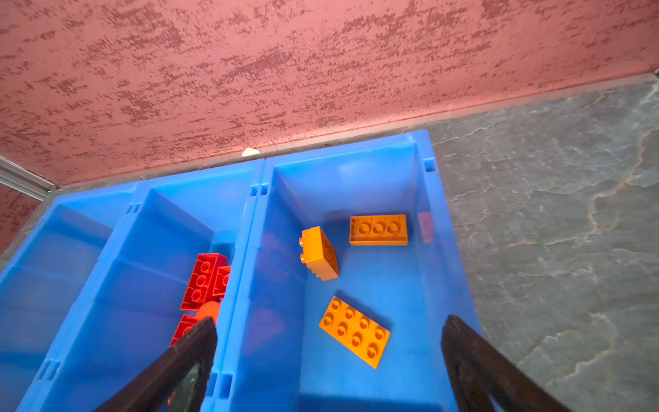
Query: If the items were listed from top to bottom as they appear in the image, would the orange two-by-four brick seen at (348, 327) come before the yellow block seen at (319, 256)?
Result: no
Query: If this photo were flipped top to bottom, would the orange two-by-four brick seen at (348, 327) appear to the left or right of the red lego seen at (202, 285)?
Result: right
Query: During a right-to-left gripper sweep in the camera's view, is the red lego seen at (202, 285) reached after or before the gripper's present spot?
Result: after
